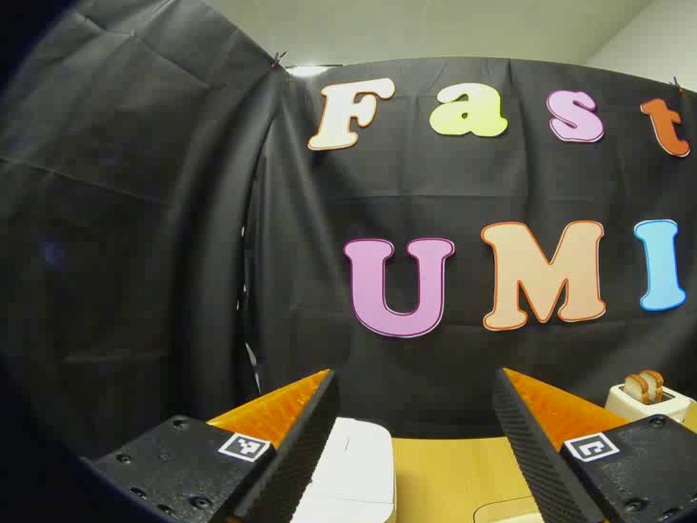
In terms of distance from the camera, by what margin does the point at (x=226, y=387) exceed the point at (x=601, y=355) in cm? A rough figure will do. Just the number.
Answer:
21
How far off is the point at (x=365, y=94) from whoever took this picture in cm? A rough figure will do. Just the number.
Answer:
92
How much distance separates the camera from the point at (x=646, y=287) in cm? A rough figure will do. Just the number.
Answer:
52
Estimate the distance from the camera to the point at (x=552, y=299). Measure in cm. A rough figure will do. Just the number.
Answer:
61
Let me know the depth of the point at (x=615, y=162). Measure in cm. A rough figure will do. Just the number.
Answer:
58
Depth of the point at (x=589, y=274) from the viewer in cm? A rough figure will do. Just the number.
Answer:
58
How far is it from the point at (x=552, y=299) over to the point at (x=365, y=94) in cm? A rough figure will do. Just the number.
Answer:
95
